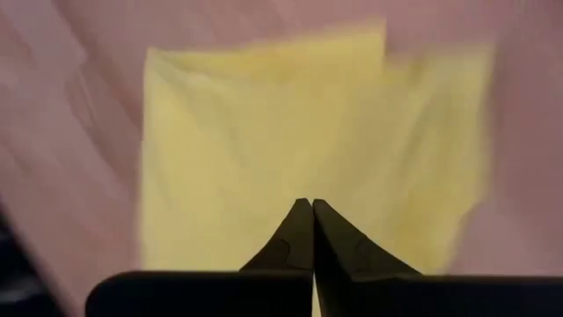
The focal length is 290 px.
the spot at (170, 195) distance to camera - 22.8 cm
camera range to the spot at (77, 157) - 24.9 cm
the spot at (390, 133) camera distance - 17.5 cm
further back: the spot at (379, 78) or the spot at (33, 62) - The spot at (33, 62)
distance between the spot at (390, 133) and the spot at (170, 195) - 17.1 cm
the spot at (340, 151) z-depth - 18.6 cm
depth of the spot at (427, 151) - 17.2 cm
